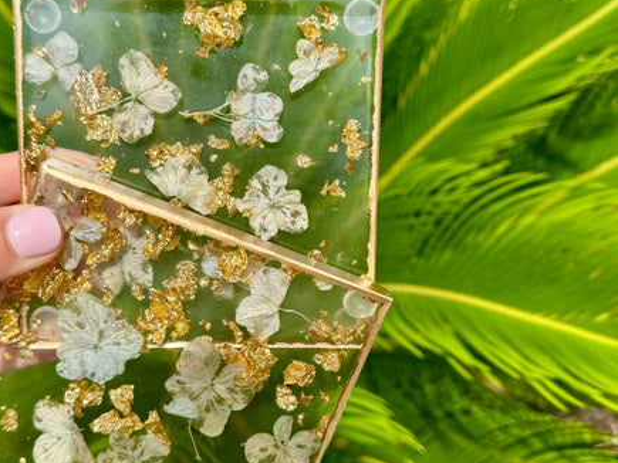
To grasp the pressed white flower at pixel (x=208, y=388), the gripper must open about 2.4 cm.
